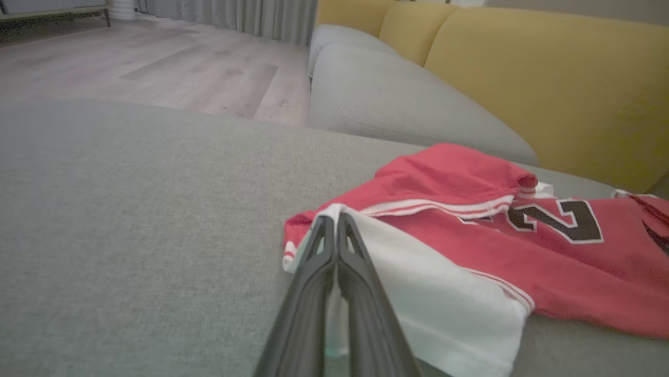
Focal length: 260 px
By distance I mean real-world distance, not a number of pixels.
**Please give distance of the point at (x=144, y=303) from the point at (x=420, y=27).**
188.2 cm

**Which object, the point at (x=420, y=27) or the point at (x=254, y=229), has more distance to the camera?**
the point at (x=420, y=27)

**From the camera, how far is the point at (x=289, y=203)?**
20.9 cm

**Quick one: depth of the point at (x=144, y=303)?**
12.8 cm

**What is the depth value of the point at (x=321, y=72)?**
97.7 cm

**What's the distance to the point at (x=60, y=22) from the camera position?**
183.2 cm

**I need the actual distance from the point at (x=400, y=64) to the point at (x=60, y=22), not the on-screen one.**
267.2 cm

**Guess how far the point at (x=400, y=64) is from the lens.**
108.9 cm

